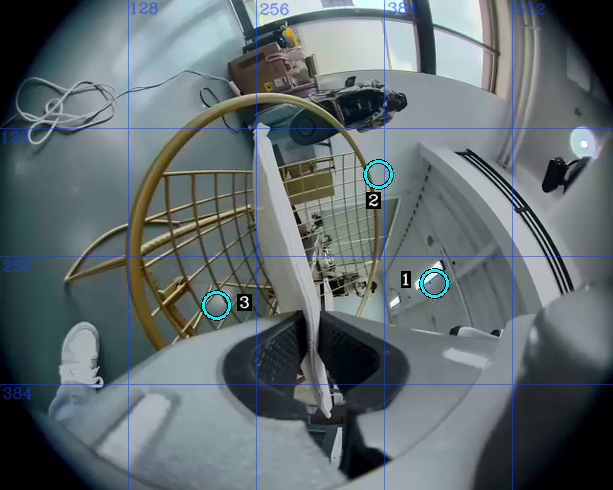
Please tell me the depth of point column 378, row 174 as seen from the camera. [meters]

2.49 meters.

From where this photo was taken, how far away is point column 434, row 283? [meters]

2.44 meters.

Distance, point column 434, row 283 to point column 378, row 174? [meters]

2.55 meters.

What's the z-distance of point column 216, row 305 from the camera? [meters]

0.59 meters.

